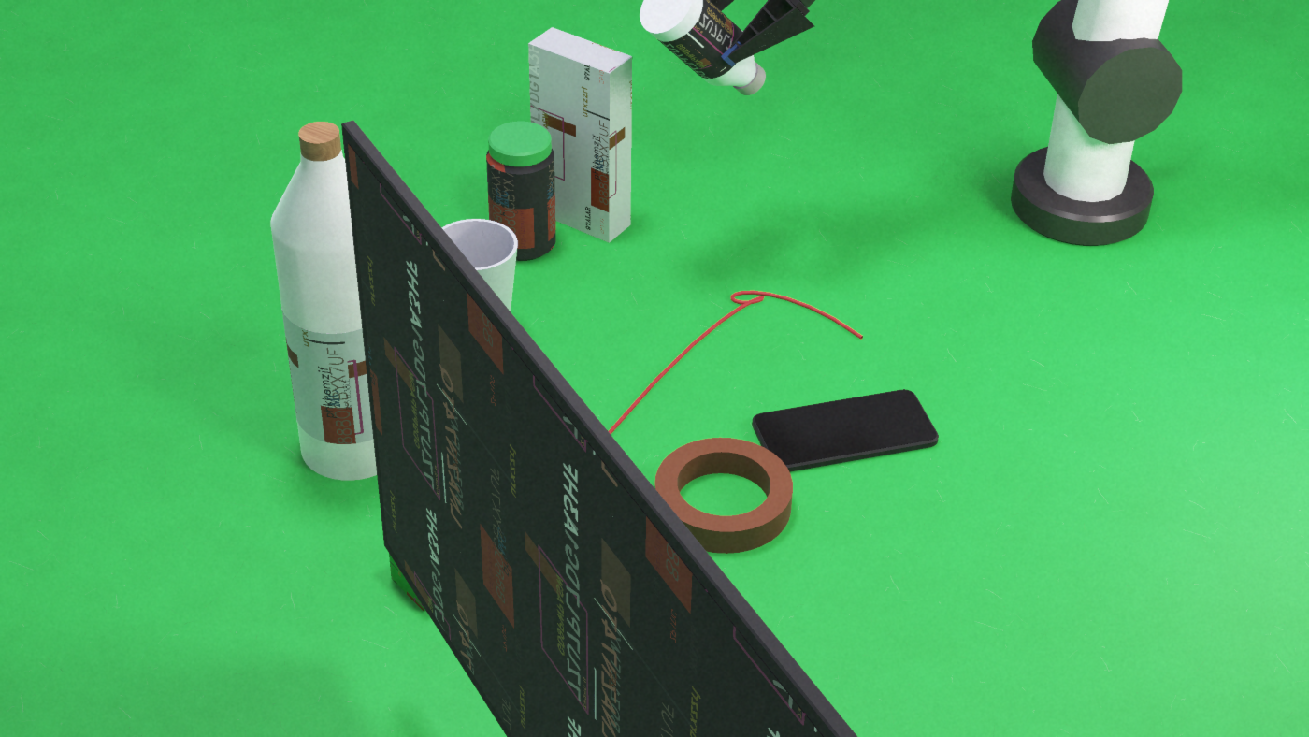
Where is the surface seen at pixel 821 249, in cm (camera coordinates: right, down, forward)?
(16.1, -11.5, 186.2)

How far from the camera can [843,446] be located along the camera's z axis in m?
1.63

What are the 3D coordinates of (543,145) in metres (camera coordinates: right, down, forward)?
(-0.101, -0.204, 1.771)

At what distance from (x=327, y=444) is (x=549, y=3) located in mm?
819

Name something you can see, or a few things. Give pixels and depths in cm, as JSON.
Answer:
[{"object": "box", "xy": [585, 128], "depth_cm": 179.8}, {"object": "jar", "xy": [523, 185], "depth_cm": 177.8}]

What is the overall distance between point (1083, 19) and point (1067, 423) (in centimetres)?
38.3

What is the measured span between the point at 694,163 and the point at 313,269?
1.989ft

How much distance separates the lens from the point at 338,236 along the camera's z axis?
57.16 inches

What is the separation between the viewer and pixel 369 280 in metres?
1.19

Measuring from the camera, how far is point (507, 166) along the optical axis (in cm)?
177.1

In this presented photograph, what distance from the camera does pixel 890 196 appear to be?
1932mm

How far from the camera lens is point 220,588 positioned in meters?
1.50

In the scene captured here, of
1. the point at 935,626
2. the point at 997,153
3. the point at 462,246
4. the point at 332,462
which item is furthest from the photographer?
the point at 997,153

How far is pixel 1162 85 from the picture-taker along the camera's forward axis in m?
1.78

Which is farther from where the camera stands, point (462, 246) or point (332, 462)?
point (462, 246)

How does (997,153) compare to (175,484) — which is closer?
(175,484)

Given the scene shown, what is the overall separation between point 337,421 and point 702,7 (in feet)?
1.53

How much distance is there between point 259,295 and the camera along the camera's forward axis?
1.79 m
